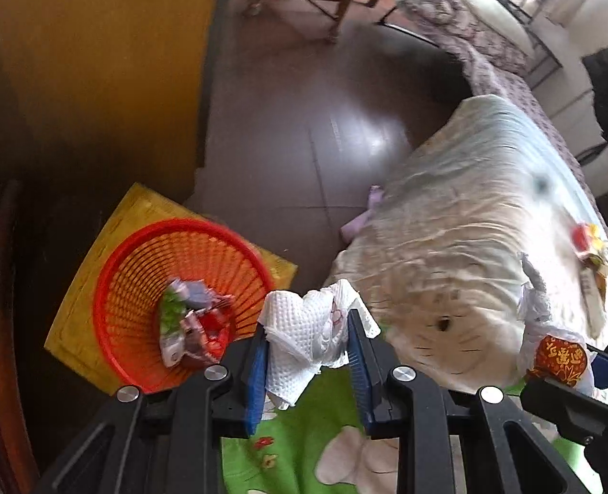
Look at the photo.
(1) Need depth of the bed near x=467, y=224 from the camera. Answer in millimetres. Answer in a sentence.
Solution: In camera coordinates, the bed near x=467, y=224 has a depth of 291 mm.
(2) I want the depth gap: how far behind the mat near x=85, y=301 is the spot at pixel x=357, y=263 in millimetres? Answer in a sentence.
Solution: The spot at pixel x=357, y=263 sits deeper in the scene than the mat near x=85, y=301, by 149 mm.
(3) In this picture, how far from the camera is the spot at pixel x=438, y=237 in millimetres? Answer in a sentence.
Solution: The spot at pixel x=438, y=237 lies at roughly 334 mm from the camera.
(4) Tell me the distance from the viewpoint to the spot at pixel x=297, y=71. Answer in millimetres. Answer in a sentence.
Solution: From the viewpoint of this photo, the spot at pixel x=297, y=71 is 986 mm away.
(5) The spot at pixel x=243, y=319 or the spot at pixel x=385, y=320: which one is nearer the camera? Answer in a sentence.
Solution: From the camera's viewpoint, the closer of the spot at pixel x=243, y=319 and the spot at pixel x=385, y=320 is the spot at pixel x=385, y=320.
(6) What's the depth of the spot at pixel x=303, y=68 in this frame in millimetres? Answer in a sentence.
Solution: Measured from the camera, the spot at pixel x=303, y=68 is 1004 mm away.
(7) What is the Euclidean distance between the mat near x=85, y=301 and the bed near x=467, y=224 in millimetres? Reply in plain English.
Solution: Straight-line distance, the mat near x=85, y=301 to the bed near x=467, y=224: 571 mm.
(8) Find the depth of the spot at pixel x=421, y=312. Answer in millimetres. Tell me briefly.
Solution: The depth of the spot at pixel x=421, y=312 is 269 mm.
